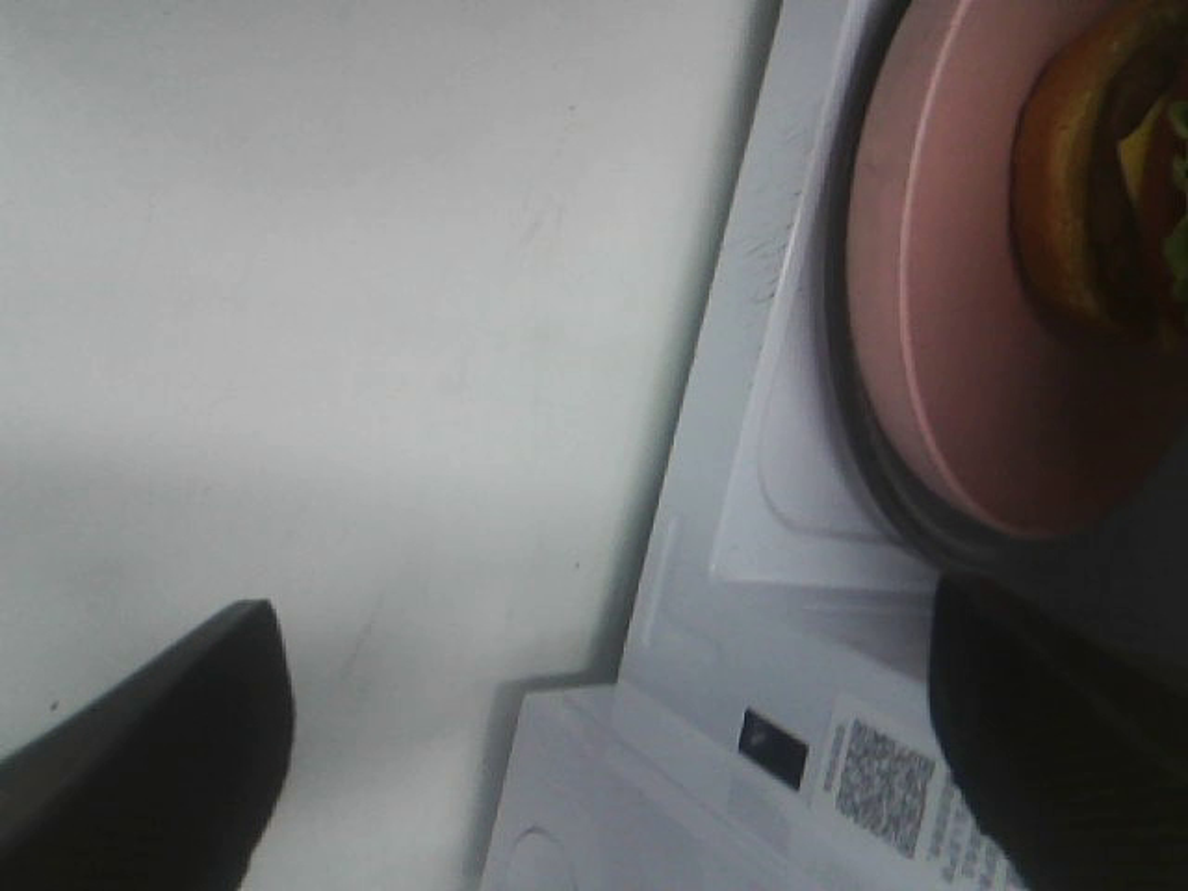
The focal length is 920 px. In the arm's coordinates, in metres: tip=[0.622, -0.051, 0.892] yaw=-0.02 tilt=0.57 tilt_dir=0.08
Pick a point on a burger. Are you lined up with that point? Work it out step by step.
Burger: pixel (1114, 167)
Going straight down, the gripper lands at: (280, 390)
Gap right in the image ≈ 0.200 m
Gap up in the image ≈ 0.054 m
Image right, in the arm's axes = (cos(yaw), sin(yaw)) = (cos(-0.02), sin(-0.02)) = (1.000, -0.020)
Image up, in the arm's axes = (-sin(yaw), cos(yaw)) = (0.020, 1.000)
Move = gap right × image right + gap up × image up = 0.200 × (1.000, -0.020) + 0.054 × (0.020, 1.000) = (0.201, 0.050) m
Goal = tip + move = (0.622, -0.051) + (0.201, 0.050) = (0.823, -0.001) m
Length of the move = √(0.201² + 0.050²) = 0.207 m
Lined up (within 0.02 m)? 0.207 ≥ 0.02, so no
